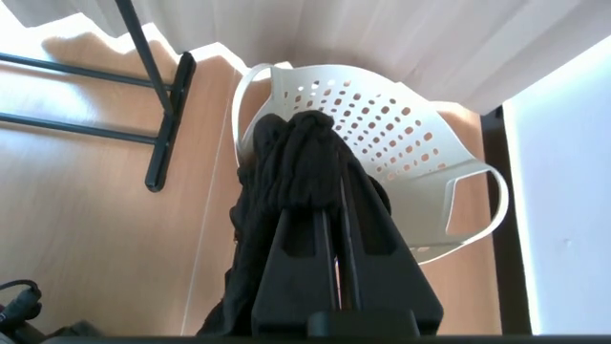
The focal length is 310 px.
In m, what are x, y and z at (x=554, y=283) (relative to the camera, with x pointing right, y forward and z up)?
(0.602, 0.741, -0.269)

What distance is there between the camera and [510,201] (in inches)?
35.40

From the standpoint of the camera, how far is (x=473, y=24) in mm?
729

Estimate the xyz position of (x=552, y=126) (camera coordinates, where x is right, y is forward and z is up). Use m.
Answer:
(0.654, 0.811, 0.118)

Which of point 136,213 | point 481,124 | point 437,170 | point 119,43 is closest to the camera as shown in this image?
point 437,170

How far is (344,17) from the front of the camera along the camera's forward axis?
71.0cm

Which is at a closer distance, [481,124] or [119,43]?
[119,43]

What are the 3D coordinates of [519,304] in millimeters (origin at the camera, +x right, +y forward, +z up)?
(566, 807, -349)

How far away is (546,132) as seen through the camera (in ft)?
2.704

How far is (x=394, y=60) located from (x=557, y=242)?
2.020 ft

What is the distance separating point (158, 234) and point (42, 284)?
0.816 feet

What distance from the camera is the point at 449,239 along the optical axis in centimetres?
53.2

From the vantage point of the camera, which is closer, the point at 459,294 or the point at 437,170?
the point at 437,170

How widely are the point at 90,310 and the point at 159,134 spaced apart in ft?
1.404

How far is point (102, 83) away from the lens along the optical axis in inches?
33.03

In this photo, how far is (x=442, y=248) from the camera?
1.681 ft

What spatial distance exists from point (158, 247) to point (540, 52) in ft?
3.481

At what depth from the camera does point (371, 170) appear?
0.859 meters

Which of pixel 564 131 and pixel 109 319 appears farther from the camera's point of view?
pixel 564 131

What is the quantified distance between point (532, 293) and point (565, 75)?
1.865ft

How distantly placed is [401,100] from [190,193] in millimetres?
554

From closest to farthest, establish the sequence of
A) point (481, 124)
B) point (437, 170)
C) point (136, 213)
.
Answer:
point (437, 170), point (136, 213), point (481, 124)

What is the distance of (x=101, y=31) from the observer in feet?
2.931
